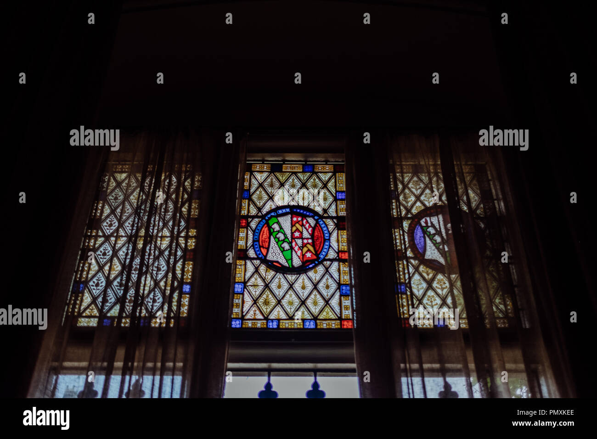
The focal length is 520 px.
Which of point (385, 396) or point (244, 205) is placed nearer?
point (385, 396)

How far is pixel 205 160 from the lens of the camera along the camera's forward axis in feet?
13.3

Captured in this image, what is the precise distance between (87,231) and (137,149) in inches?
31.2

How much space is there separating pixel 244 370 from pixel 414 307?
3.92ft

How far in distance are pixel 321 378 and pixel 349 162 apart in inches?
64.4

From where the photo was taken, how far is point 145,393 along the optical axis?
2.86 meters

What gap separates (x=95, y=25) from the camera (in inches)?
114

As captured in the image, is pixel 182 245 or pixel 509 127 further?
pixel 509 127

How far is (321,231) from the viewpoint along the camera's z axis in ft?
13.4

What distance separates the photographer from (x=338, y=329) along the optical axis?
11.8ft

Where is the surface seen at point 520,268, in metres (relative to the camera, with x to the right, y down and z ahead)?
(1.45, 0.32, 3.39)

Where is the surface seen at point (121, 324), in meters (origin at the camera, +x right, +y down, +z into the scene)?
(-1.07, 0.64, 3.14)

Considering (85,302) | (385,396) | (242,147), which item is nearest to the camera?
(385,396)

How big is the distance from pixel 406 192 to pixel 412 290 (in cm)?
82

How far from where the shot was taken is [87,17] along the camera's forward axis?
2830 millimetres

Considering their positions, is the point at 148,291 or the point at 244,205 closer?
the point at 148,291

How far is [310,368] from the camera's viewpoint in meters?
3.47

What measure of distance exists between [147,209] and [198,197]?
0.38 meters

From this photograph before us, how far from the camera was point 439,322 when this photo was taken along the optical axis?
10.5ft

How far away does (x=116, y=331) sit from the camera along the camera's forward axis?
3.11 m

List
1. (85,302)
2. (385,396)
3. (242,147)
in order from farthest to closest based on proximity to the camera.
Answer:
1. (242,147)
2. (85,302)
3. (385,396)

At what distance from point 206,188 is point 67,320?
133 cm

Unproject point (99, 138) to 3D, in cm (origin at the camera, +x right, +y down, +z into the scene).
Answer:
(-161, -66, 421)
